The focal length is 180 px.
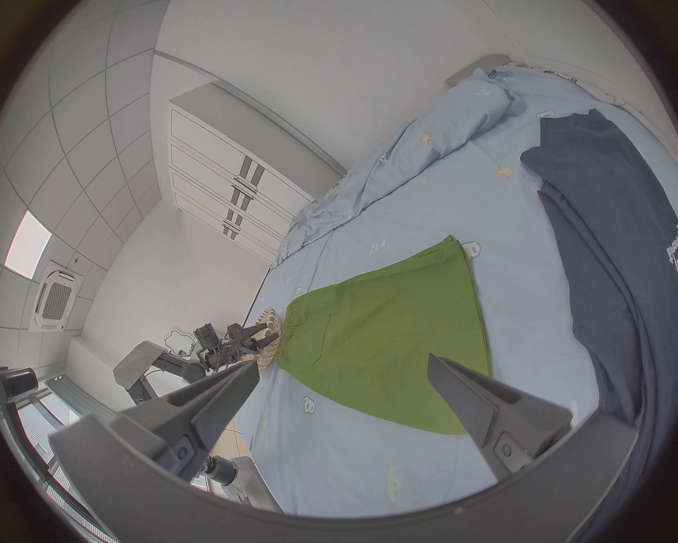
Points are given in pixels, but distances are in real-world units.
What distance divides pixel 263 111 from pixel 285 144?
0.408 metres

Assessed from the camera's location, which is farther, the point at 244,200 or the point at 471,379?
the point at 244,200

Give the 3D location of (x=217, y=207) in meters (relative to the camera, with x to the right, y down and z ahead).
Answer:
(-1.383, -0.740, 1.792)

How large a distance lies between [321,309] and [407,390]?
276mm

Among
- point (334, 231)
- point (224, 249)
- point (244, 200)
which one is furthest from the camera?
point (224, 249)

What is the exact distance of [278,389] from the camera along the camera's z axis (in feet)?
1.540

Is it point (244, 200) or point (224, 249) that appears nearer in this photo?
point (244, 200)

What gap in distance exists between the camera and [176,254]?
2537mm

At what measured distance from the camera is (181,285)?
8.433 feet

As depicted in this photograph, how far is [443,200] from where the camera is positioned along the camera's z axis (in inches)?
13.81

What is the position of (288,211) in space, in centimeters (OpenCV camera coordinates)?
(-45.7, -55.9, 160.3)

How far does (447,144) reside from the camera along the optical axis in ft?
1.269

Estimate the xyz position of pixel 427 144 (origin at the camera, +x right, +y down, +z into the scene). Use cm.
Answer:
(25.3, -36.2, 42.2)

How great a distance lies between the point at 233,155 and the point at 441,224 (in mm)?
1559

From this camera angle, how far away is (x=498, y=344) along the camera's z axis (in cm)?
16.3

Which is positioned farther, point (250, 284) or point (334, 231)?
point (250, 284)

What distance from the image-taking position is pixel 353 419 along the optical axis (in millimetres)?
255

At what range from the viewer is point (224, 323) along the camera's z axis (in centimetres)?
291.1

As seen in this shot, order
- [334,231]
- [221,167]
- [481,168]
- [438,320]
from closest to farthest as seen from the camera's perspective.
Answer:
[438,320] < [481,168] < [334,231] < [221,167]

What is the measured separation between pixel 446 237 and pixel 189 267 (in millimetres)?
3644

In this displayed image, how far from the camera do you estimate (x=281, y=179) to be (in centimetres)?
129.7

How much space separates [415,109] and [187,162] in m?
2.010

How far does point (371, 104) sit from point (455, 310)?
1529 mm
